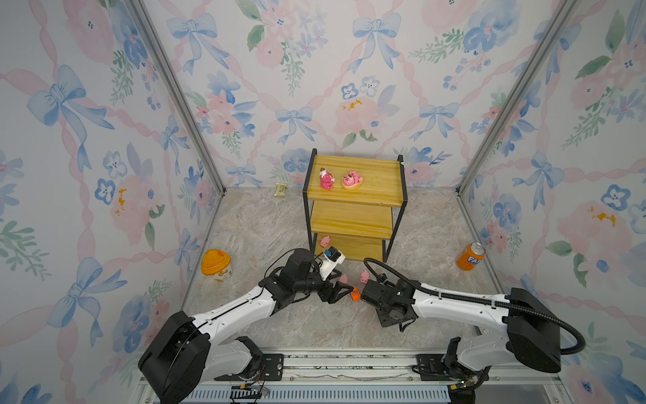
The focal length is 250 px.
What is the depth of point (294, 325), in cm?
83.8
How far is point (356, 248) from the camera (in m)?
1.008
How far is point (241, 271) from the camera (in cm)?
95.7
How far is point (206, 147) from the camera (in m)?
1.074
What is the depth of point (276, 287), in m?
0.630
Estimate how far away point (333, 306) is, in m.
0.876
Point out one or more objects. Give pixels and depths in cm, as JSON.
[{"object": "pink pig on donut toy", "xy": [351, 181], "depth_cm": 72.8}, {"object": "pink figure toy", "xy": [327, 180], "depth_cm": 71.7}, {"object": "pink pig toy on shelf", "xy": [324, 241], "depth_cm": 100.2}, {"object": "orange lidded plastic jar", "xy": [216, 263], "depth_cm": 85.3}]
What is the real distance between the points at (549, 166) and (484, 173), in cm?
32.8
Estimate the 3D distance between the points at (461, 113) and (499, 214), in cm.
42.4
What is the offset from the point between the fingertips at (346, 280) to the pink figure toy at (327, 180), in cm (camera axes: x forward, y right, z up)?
-6.9, -6.0, 30.4
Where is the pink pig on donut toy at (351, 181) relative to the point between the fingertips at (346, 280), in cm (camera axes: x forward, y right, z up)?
-5.9, 0.9, 30.3
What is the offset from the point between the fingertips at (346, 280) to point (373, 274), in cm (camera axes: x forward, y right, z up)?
-1.9, 8.3, 2.3
